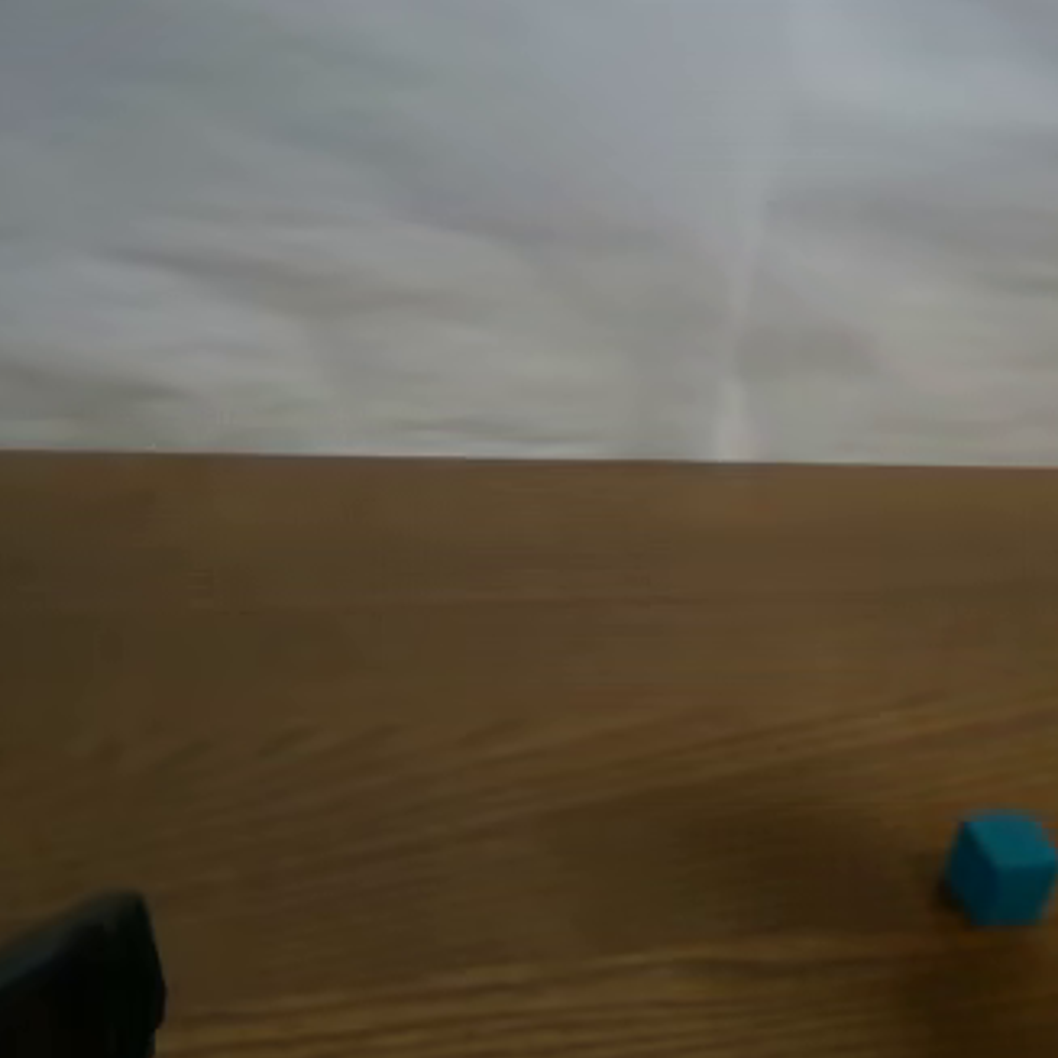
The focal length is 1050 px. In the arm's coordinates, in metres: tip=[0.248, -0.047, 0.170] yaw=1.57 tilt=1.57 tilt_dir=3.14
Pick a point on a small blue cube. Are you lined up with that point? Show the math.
Small blue cube: at (1001, 865)
Going straight down, the gripper lands: below the image
Gap right in the image ≈ 0.126 m
Gap up in the image ≈ 0.204 m
Image right, in the arm's axes = (cos(yaw), sin(yaw)) = (cos(1.57), sin(1.57)) = (0.001, 1.000)
Image up, in the arm's axes = (-sin(yaw), cos(yaw)) = (-1.000, 0.001)
Move = gap right × image right + gap up × image up = 0.126 × (0.001, 1.000) + 0.204 × (-1.000, 0.001) = (-0.204, 0.126) m
Goal = tip + move = (0.248, -0.047) + (-0.204, 0.126) = (0.044, 0.079) m
Distance to move = √((-0.204)² + 0.126²) = 0.240 m
Lined up (within 0.02 m)? 0.240 ≥ 0.02, so no
